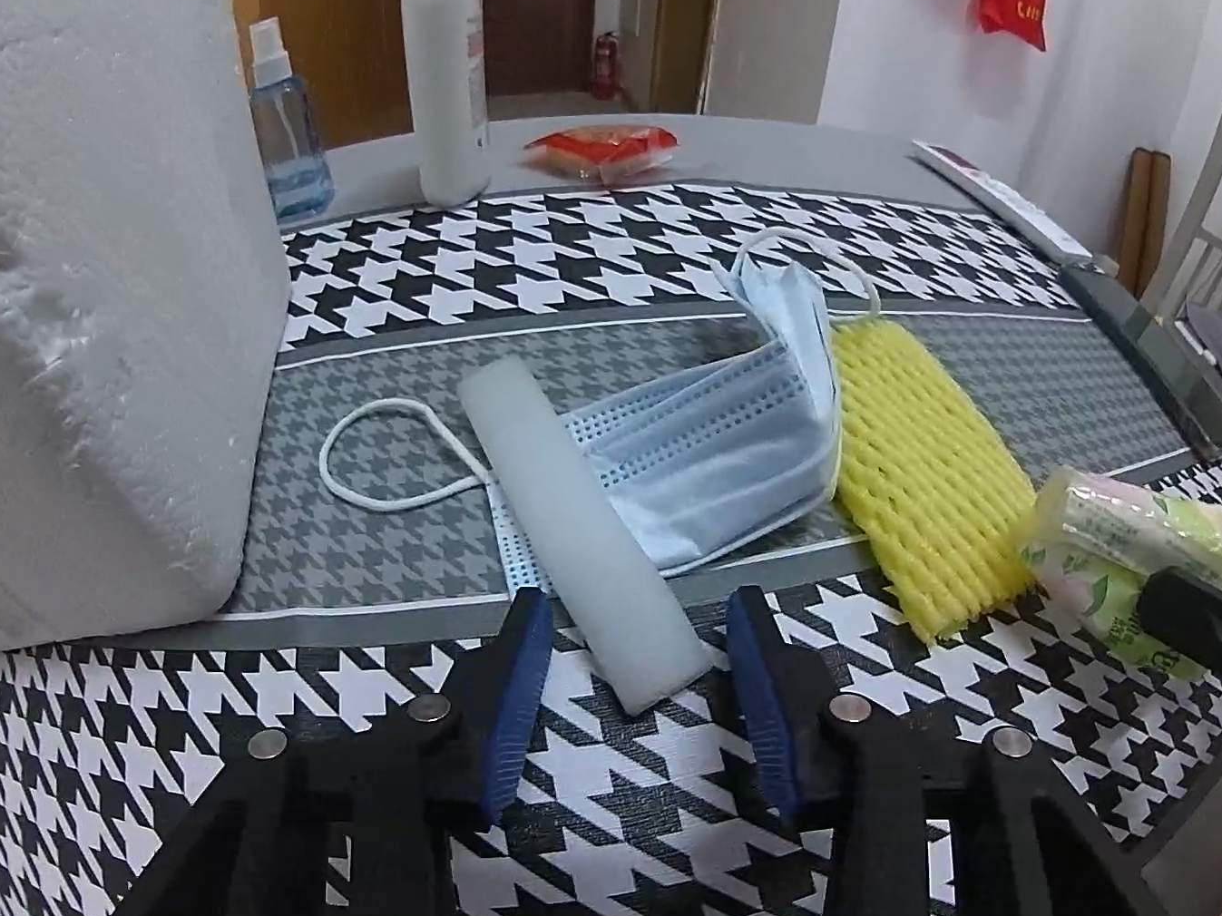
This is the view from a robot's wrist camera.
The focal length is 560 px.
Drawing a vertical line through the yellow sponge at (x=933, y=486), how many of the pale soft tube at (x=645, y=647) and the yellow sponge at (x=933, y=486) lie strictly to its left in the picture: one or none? one
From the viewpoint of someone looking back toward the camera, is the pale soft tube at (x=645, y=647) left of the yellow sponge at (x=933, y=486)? no
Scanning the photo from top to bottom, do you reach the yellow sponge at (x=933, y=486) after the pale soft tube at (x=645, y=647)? no
